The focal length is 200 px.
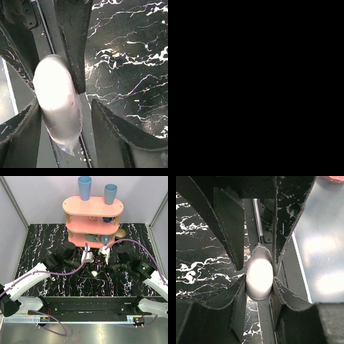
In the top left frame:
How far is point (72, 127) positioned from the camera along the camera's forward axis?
13.3 centimetres

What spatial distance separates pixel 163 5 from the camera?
1.329 feet

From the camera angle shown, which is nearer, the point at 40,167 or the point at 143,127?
the point at 143,127

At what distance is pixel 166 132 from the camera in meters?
0.376

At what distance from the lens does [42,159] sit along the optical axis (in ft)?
1.394

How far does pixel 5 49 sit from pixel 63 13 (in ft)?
0.126

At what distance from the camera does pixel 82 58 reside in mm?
121

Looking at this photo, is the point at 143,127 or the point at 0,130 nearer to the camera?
the point at 0,130

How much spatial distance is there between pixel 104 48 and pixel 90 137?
0.609 ft

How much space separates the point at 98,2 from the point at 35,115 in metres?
0.384

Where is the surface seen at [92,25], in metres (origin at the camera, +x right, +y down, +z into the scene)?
(0.018, -0.130, 0.439)

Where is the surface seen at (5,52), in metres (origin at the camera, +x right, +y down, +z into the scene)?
(-0.044, -0.018, 0.109)

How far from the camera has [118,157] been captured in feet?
0.231

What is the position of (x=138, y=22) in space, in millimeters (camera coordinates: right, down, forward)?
(111, -127, 414)

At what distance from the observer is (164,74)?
38.9cm

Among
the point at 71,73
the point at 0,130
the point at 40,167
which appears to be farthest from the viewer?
the point at 40,167

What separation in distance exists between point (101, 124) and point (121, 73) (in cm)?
31.8

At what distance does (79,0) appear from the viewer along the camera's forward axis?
8.9 cm

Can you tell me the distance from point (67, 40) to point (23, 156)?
0.062 meters

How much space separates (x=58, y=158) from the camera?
41.7cm

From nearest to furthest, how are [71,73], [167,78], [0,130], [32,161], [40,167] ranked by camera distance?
[0,130]
[32,161]
[71,73]
[167,78]
[40,167]

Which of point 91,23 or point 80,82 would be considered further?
point 91,23
